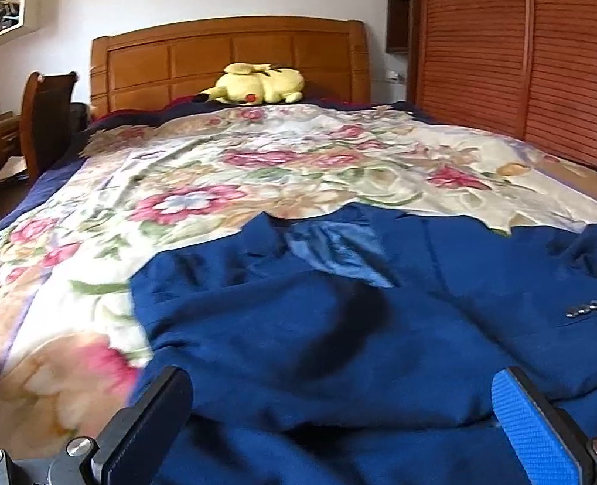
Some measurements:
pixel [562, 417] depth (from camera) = 6.4 centimeters
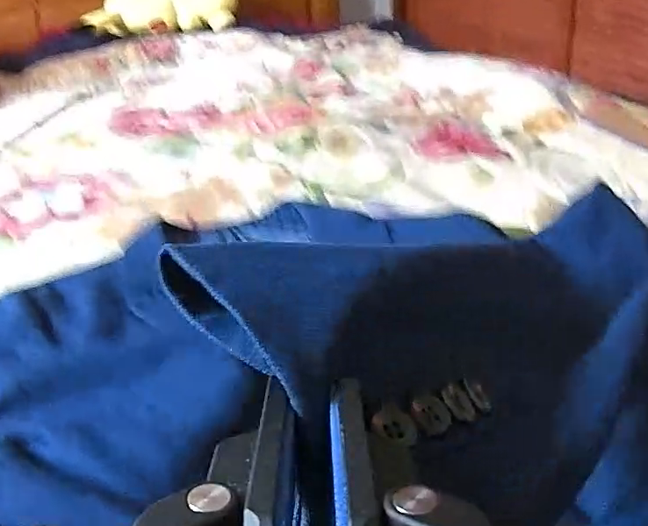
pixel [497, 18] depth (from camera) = 124.5 centimeters
